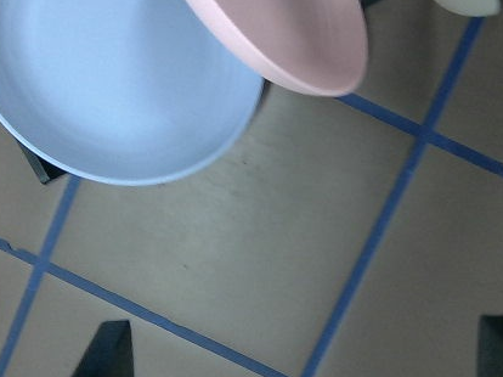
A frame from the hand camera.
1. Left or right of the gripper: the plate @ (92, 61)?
Left
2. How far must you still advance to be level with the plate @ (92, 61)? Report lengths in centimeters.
About 26.8 cm
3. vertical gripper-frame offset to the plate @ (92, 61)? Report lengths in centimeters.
7.9 cm up
